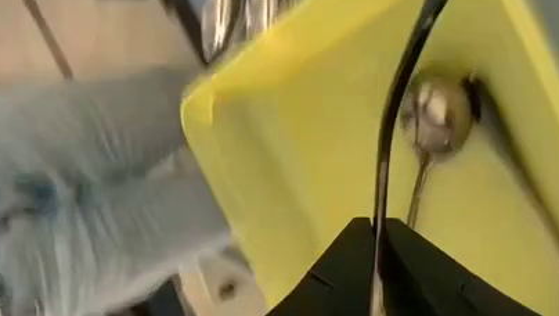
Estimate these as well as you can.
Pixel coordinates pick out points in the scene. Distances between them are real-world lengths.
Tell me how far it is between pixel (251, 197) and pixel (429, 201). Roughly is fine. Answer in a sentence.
The direct distance between pixel (251, 197) and pixel (429, 201) works out to 0.11 m.
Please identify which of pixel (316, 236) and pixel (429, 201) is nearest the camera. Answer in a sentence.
Comparing pixel (316, 236) with pixel (429, 201), the nearer to the camera is pixel (429, 201).
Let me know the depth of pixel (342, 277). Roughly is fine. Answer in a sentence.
The range from the camera to pixel (342, 277) is 0.07 m.
